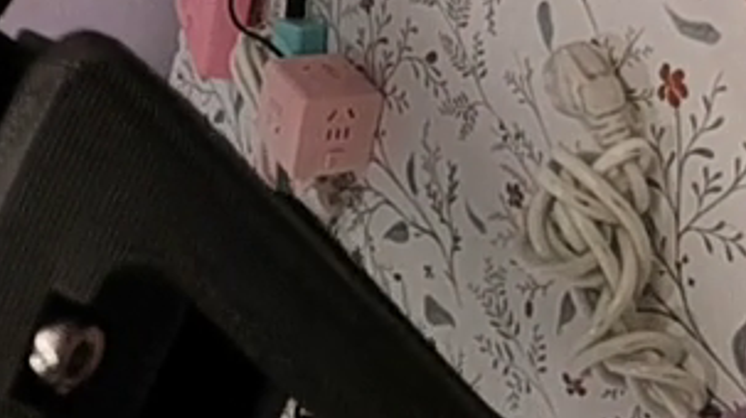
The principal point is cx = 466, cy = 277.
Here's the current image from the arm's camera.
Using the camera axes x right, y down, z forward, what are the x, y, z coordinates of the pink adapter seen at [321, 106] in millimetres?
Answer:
[-89, -105, 505]
